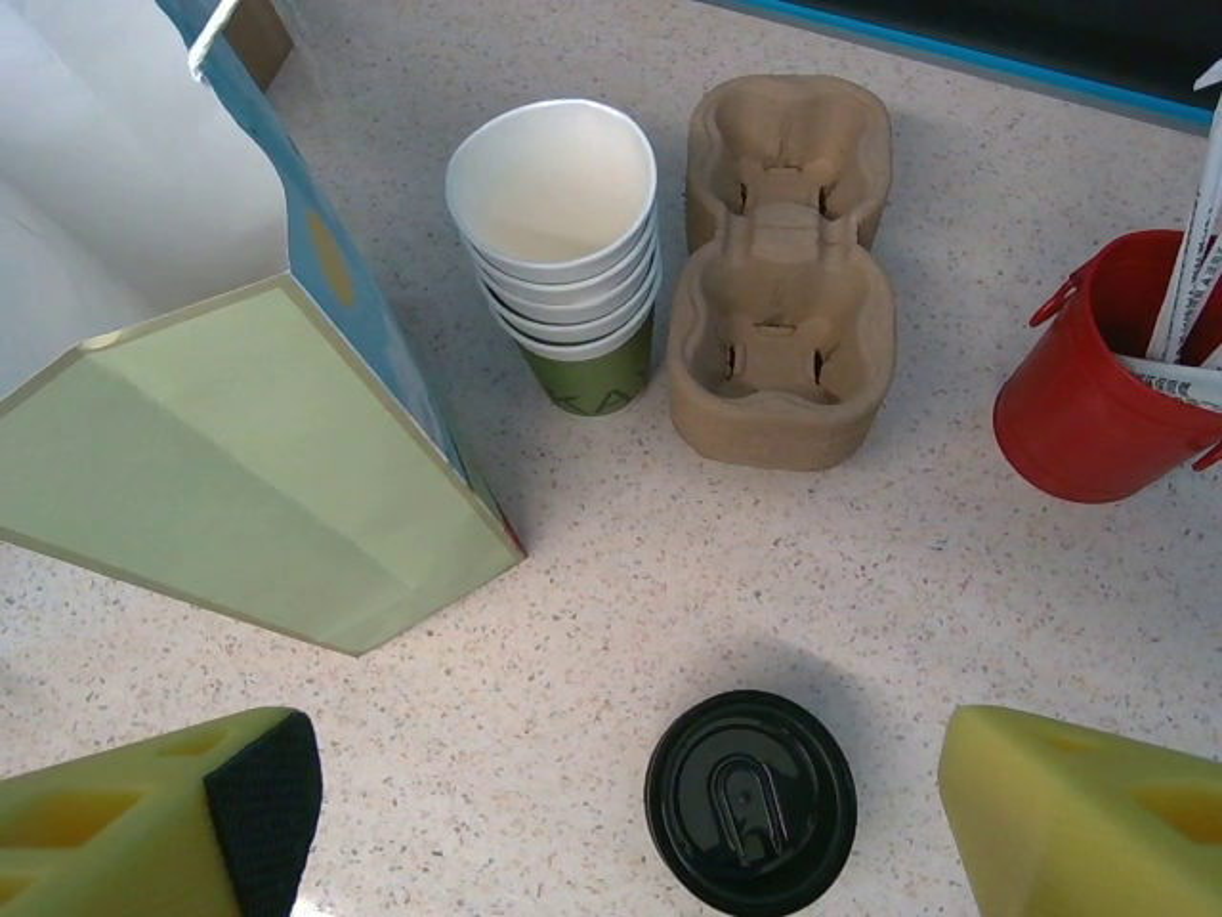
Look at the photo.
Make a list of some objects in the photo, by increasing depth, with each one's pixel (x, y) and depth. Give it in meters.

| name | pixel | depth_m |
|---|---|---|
| paper gift bag | [212, 398] | 0.202 |
| black plastic lid | [751, 799] | 0.330 |
| stacked paper cup | [550, 203] | 0.351 |
| red metal bucket | [1070, 419] | 0.360 |
| brown cardboard cup carrier | [781, 354] | 0.393 |
| brown cardboard cup carrier | [821, 144] | 0.424 |

